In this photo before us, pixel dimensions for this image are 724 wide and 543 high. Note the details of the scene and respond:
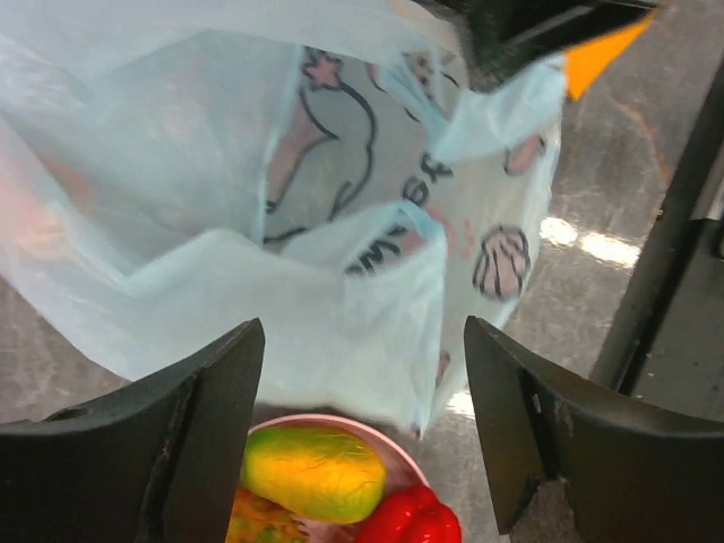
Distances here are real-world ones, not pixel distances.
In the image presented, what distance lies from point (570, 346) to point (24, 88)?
0.440 metres

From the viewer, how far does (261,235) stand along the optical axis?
349 millimetres

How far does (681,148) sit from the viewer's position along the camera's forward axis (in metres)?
0.342

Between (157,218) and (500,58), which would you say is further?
(157,218)

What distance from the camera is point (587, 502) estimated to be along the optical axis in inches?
2.70

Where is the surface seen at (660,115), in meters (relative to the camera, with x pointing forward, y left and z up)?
(0.340, -0.226, 0.122)

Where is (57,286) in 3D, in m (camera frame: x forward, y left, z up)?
(0.280, 0.199, -0.009)

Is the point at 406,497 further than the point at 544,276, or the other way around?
the point at 544,276

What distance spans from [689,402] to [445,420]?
0.653 feet

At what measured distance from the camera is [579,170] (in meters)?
0.345

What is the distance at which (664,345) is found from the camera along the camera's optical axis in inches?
14.00

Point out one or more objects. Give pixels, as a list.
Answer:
- bag (226,226)

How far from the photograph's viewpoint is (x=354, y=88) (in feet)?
1.107

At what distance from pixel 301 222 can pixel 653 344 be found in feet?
0.986

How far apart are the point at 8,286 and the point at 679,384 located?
562 mm

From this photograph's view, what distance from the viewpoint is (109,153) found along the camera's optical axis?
325 mm

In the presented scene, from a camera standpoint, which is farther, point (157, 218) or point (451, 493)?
point (451, 493)

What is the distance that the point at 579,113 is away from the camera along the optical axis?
0.341 m
